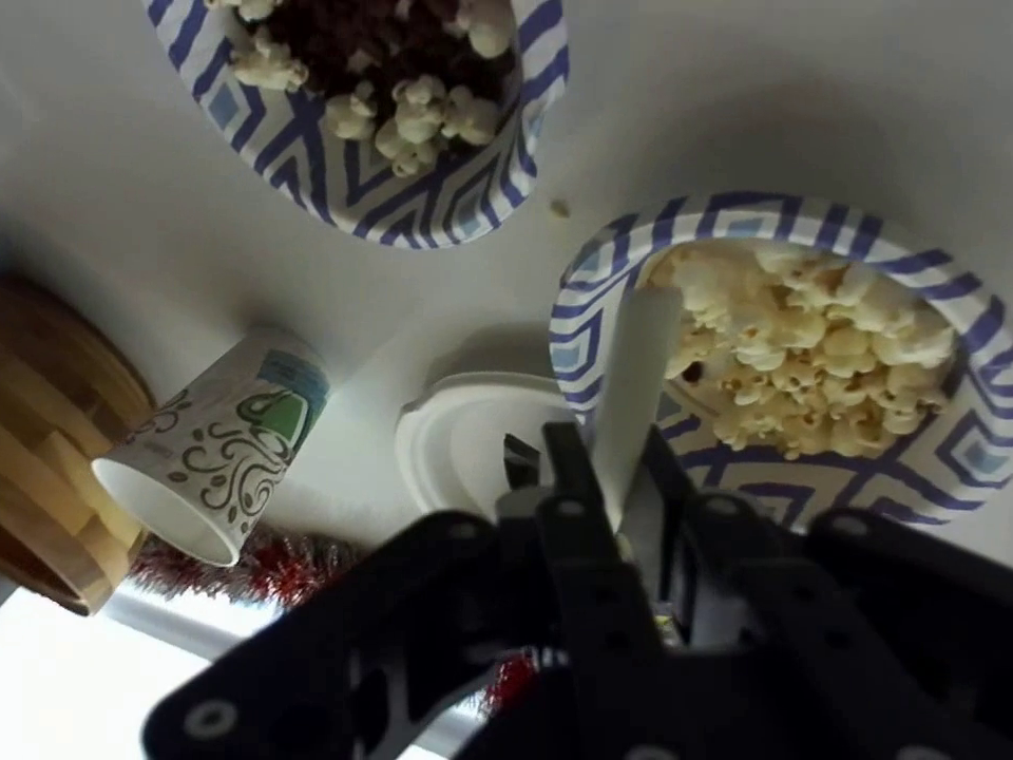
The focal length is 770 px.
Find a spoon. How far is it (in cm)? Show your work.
Pixel: (637, 381)
Opposite edges: (601, 395), (657, 412)
Size in the image = sqrt((657 - 601)**2 + (412 - 395)**2) = 59 px
Real size ~ 1.1 cm
Depth = focal length * real size / size in the image = 770 * 1.1 / 59 = 14.4 cm
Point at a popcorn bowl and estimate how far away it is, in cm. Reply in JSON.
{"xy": [985, 449], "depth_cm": 24.1}
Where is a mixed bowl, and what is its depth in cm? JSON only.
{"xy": [445, 210], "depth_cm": 27.4}
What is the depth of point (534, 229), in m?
0.304
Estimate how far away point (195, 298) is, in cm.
47.9
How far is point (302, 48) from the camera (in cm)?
28.1
